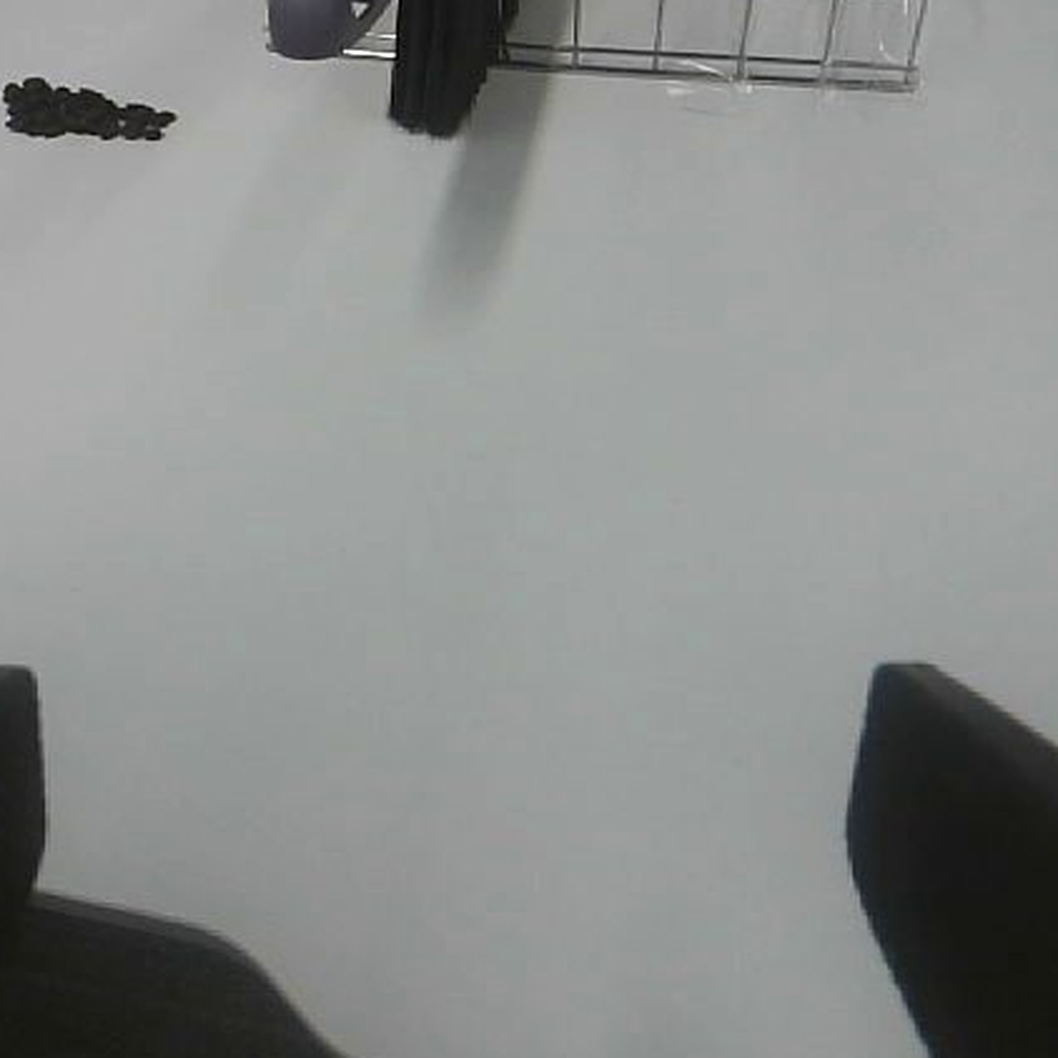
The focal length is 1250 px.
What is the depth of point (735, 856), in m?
0.34
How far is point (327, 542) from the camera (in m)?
0.41
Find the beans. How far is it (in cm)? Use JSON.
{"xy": [89, 114], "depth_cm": 57.1}
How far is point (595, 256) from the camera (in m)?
0.50
